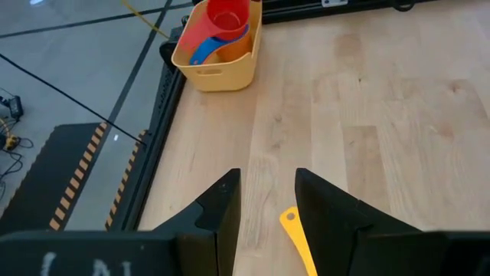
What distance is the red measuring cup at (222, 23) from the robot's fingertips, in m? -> 0.437
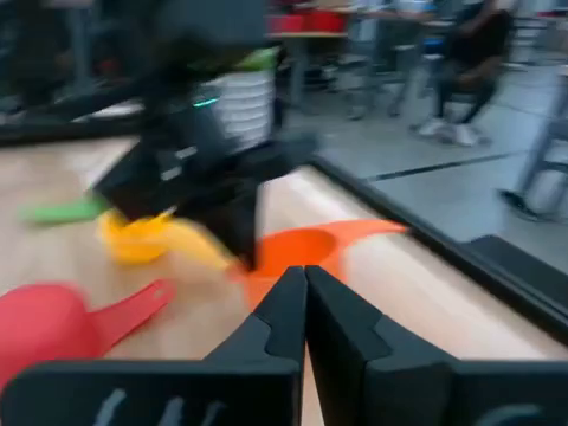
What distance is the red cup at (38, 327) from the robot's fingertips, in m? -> 0.212
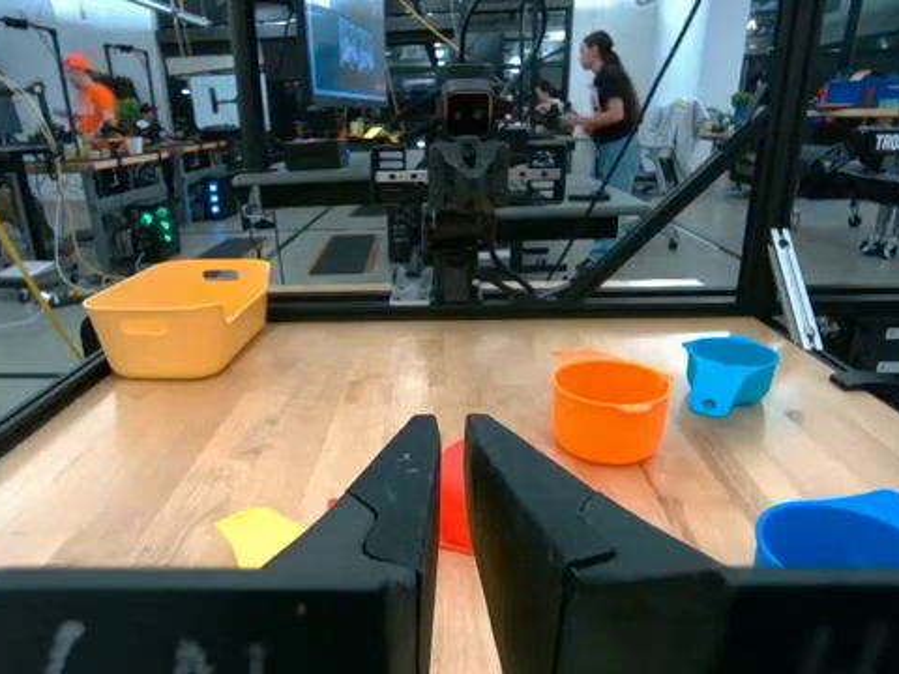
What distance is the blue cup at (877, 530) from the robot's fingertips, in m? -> 0.299
